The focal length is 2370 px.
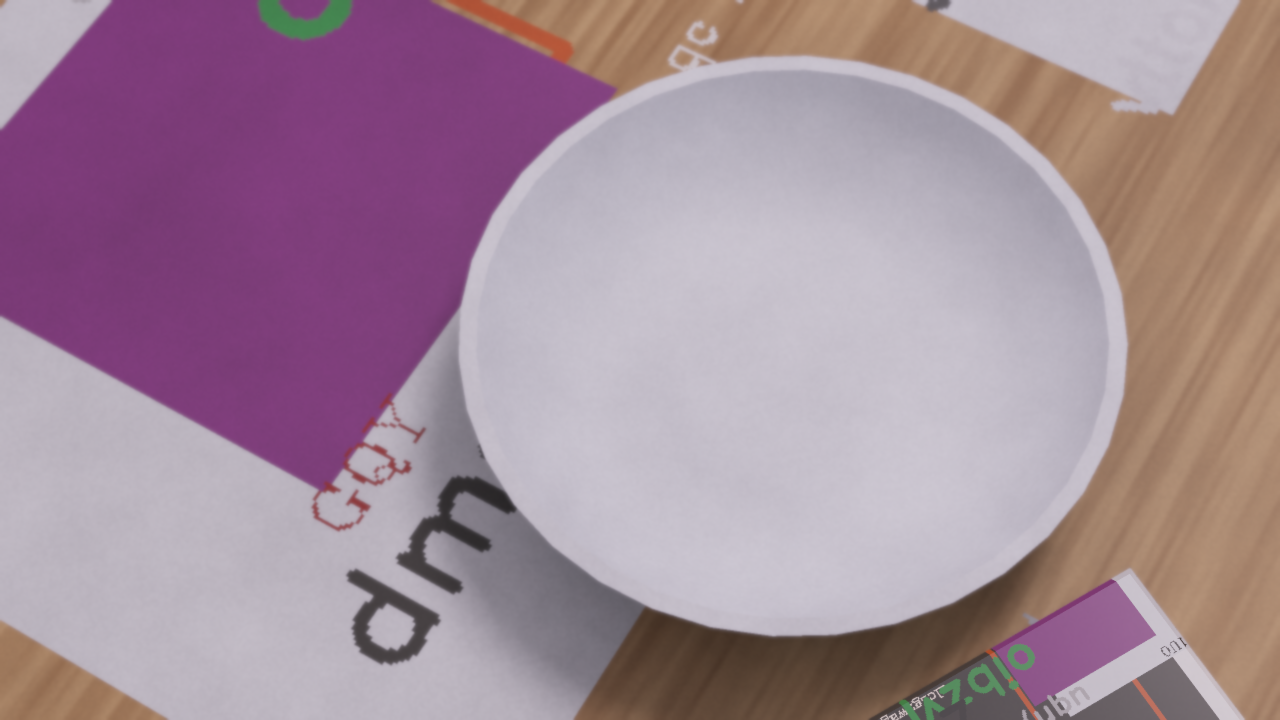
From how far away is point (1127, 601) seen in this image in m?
0.265

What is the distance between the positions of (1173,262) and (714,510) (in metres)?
0.098

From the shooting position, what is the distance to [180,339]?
431 mm

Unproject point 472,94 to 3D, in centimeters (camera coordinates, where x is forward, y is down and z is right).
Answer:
(45.5, -5.1, -3.2)

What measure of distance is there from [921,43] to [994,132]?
0.043 meters

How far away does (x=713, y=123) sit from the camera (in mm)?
432

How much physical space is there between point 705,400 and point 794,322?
0.022m

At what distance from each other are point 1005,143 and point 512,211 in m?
0.088

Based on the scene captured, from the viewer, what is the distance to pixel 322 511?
413 mm

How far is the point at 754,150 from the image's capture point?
0.433m

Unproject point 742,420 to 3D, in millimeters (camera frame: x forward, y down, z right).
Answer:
(414, 11, 18)

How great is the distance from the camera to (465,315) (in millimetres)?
406

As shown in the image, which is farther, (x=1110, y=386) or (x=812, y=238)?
(x=812, y=238)

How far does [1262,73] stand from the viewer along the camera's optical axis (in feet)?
1.478

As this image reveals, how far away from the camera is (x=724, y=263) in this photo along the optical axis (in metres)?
0.430
